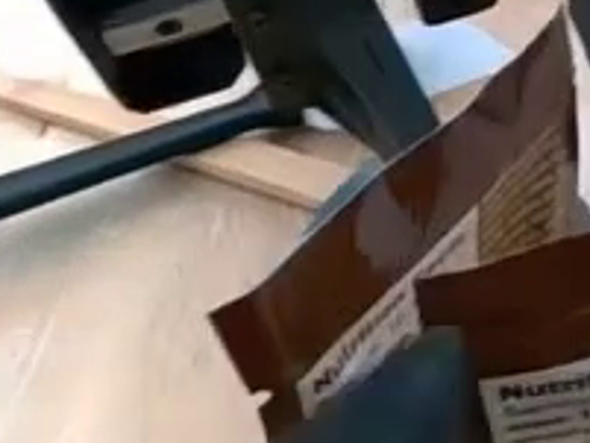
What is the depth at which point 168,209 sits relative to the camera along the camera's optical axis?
1.132 feet

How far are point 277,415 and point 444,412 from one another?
0.131ft

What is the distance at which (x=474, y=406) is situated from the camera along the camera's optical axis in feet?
0.412

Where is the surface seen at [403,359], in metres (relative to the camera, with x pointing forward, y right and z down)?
(0.095, 0.011, 0.014)

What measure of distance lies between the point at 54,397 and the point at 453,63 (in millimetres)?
187

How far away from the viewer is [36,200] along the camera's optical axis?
34.0 centimetres

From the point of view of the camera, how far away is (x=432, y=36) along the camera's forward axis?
0.389m

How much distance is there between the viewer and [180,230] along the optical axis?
0.335m

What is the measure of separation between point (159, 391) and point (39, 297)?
0.063m

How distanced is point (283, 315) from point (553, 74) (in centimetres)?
6.6

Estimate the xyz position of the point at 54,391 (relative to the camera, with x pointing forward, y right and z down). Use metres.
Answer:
(0.294, -0.065, 0.048)

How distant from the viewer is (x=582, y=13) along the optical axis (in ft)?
0.674

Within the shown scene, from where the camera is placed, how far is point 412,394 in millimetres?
85

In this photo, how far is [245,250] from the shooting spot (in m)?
0.320

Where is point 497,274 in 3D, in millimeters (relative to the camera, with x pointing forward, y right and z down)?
(114, 24, 6)

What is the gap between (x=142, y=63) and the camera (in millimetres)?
243
